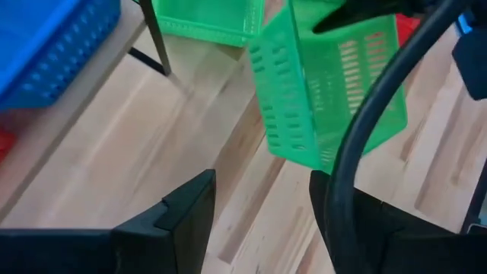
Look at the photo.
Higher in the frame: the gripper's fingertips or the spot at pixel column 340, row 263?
the gripper's fingertips
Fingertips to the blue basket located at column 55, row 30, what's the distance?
13.1 centimetres
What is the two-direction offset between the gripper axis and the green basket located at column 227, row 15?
left by 3.7 centimetres, then up by 10.2 centimetres
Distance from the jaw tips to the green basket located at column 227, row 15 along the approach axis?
29.5 centimetres
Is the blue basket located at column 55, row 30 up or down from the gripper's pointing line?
up
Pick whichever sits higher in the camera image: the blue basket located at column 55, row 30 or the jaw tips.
the blue basket located at column 55, row 30
